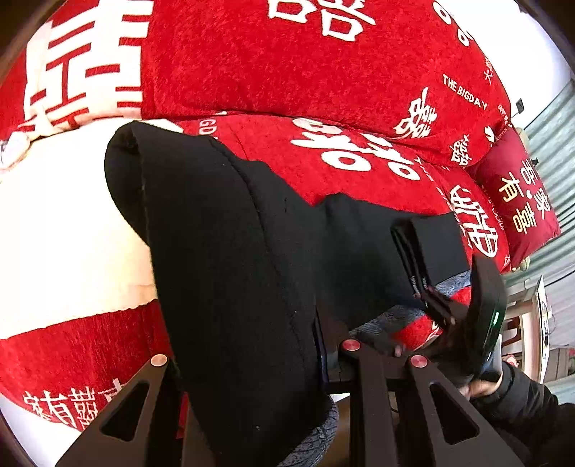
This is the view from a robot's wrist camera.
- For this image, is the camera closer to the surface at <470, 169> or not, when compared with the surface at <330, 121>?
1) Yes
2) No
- 2) No
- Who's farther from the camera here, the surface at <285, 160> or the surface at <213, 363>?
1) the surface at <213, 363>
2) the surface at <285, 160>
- 2) the surface at <285, 160>
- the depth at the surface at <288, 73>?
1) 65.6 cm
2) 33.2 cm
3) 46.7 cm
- 2) 33.2 cm
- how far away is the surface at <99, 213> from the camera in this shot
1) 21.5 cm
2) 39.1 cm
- 1) 21.5 cm
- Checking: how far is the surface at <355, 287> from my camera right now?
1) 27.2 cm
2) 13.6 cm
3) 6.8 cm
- 1) 27.2 cm
